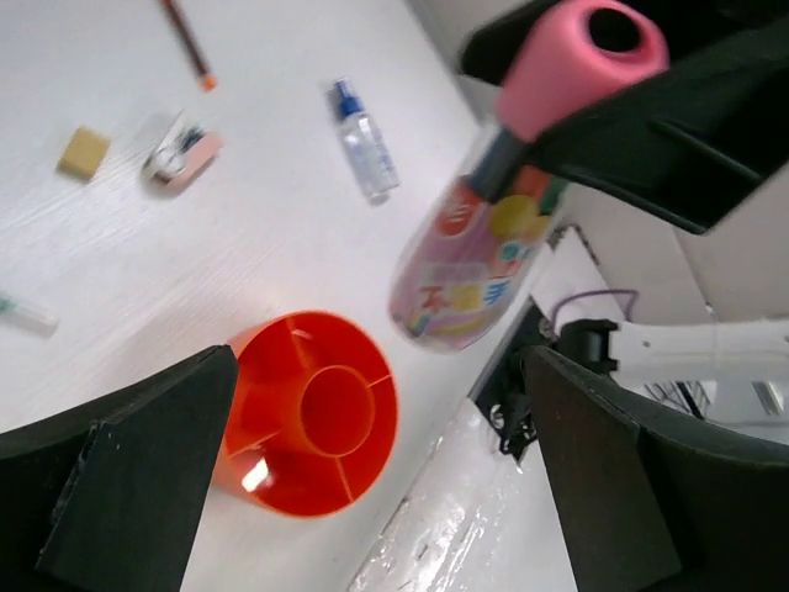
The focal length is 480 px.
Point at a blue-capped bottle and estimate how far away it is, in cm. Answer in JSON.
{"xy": [371, 160], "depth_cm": 55.8}
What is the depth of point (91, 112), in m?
0.376
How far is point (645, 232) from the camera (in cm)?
76.9
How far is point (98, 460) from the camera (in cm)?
8.2
